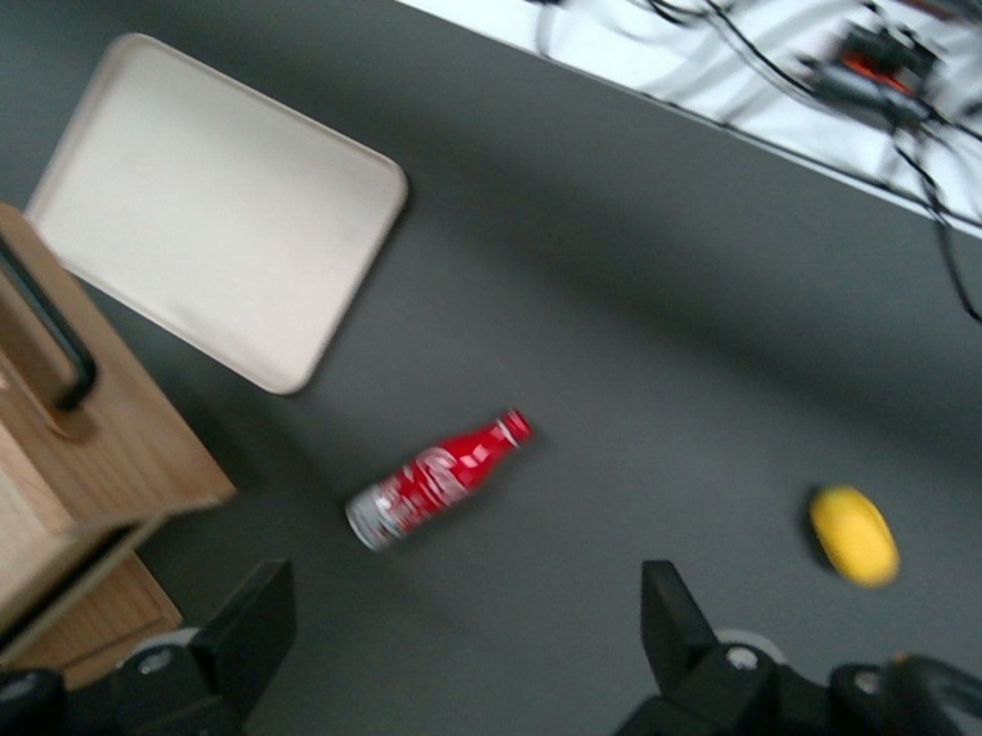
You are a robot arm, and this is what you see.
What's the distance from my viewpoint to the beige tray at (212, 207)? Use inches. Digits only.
25.1
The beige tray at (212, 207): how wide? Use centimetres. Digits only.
26.9
